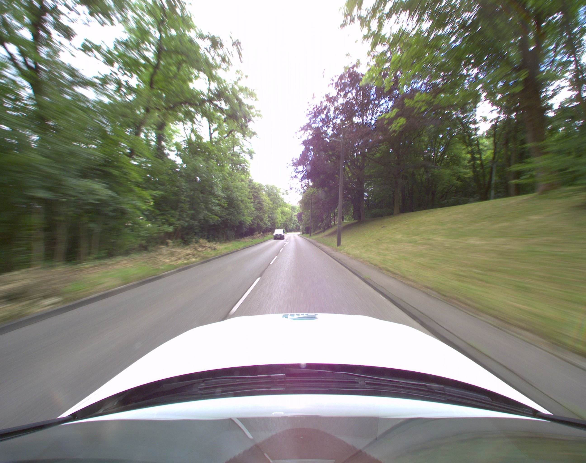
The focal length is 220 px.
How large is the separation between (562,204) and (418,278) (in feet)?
23.5

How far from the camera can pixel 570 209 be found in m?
7.03

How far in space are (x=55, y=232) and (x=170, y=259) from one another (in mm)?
3871

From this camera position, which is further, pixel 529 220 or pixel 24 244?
pixel 529 220

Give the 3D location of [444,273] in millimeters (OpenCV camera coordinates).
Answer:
(4044, 1172, 6008)

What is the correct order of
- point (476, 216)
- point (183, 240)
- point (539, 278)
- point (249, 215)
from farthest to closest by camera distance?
point (249, 215) → point (183, 240) → point (476, 216) → point (539, 278)

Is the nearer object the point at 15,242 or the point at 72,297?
the point at 72,297

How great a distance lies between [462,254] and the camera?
714 centimetres

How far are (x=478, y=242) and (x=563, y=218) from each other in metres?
2.20

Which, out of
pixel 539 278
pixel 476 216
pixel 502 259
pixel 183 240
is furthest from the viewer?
pixel 183 240

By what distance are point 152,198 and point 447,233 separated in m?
14.5

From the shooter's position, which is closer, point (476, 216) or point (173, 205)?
point (476, 216)

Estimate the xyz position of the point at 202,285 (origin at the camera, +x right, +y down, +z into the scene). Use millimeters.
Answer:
(-2681, 1547, 6187)

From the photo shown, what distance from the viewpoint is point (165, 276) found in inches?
296

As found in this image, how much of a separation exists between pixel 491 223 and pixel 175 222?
17.5m

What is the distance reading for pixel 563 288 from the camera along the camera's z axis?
3747 mm

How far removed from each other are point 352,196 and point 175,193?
24965 millimetres

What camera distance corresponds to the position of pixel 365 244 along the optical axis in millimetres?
15555

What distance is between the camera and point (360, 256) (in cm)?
1155

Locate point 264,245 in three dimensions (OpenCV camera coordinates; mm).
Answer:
(-3430, 1625, 23079)

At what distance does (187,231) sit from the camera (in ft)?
60.3

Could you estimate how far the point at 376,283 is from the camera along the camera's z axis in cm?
595

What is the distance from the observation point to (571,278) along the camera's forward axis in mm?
4030
